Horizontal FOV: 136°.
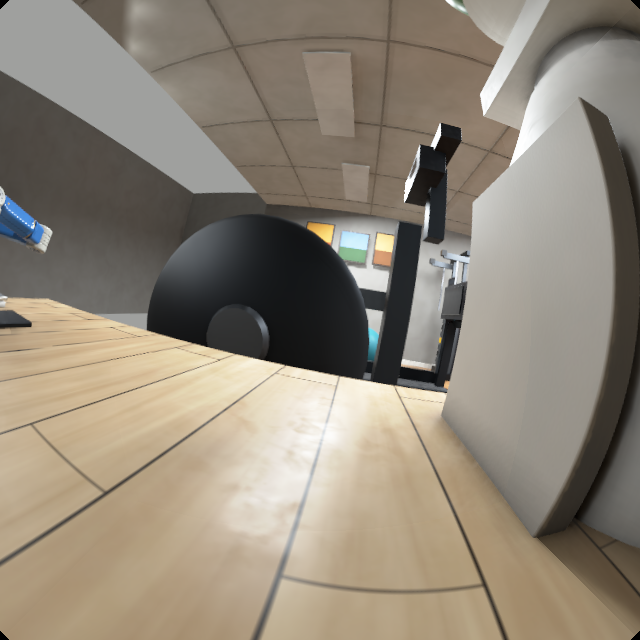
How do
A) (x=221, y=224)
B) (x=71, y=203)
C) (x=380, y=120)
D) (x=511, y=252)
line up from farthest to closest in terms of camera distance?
(x=71, y=203) > (x=380, y=120) > (x=221, y=224) > (x=511, y=252)

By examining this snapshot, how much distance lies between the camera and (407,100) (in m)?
1.89

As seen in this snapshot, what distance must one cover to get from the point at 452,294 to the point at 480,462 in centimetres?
252.4

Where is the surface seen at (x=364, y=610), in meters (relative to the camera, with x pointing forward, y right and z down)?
(0.062, 0.018, 0.118)

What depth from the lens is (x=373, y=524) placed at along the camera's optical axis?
0.396 ft

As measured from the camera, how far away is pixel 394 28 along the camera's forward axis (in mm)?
1064

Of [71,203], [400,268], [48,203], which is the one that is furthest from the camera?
[71,203]

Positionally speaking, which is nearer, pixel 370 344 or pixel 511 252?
pixel 511 252

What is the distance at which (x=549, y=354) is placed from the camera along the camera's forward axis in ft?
0.45

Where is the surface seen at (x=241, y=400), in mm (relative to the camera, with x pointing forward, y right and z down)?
(281, -87, 89)

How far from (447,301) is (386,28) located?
2.56m

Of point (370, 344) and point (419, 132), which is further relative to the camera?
point (370, 344)

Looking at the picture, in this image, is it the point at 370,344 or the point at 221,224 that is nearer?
the point at 221,224

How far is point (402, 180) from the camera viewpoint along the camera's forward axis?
141.42 inches

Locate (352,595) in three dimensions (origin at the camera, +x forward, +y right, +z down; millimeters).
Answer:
(70, 14, 117)

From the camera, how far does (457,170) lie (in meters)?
2.88

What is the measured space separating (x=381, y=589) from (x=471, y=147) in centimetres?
351.0

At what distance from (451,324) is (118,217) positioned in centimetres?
637.7

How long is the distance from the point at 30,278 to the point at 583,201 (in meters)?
5.57

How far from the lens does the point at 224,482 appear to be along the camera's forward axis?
13.9 cm

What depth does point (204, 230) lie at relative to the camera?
844 millimetres

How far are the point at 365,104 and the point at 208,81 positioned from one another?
5.420 feet

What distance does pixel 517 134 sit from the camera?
1.76m
